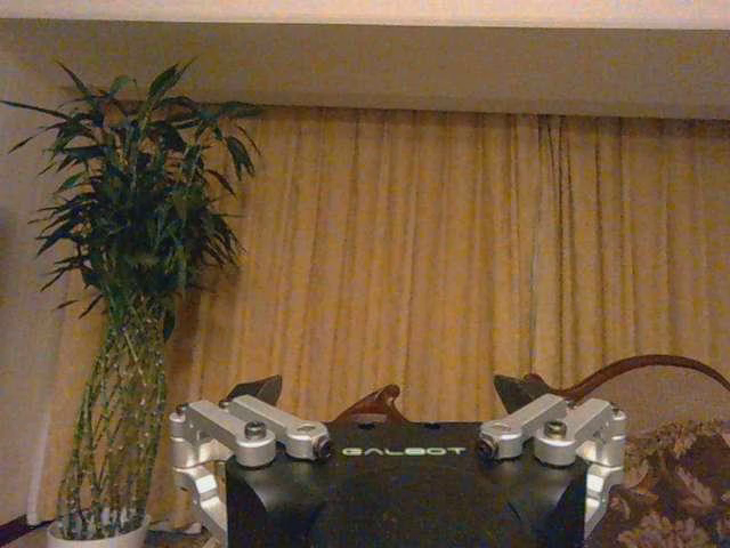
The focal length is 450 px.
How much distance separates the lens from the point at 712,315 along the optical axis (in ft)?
7.43

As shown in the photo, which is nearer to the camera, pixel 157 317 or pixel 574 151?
pixel 157 317

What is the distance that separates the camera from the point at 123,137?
177.4 cm

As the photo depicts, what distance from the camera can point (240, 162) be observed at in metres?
2.11

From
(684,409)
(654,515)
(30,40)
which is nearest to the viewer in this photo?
(654,515)

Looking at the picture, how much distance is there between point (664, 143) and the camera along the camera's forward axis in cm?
242.0

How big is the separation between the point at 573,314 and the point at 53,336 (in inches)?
107.09

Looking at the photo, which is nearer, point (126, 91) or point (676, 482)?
point (676, 482)

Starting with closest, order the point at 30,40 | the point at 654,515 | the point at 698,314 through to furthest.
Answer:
1. the point at 654,515
2. the point at 30,40
3. the point at 698,314

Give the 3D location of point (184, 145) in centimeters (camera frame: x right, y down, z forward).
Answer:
(-76.8, -56.3, 188.1)

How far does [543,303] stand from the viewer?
229.8cm

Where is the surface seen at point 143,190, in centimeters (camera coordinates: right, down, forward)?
(-84.3, -33.7, 168.5)

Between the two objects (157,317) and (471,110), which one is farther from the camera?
(471,110)

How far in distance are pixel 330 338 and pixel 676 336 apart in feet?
5.81

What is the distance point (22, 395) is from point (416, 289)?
2036 millimetres

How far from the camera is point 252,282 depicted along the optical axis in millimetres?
2413

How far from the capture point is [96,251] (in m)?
1.65

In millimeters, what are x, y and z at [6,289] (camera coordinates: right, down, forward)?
(-1687, 47, 2084)

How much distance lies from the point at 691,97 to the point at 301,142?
1962 millimetres

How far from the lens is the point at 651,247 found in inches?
91.90

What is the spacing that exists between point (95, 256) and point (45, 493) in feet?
4.87

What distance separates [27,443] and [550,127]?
3.19 m

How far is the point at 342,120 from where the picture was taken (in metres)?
2.52
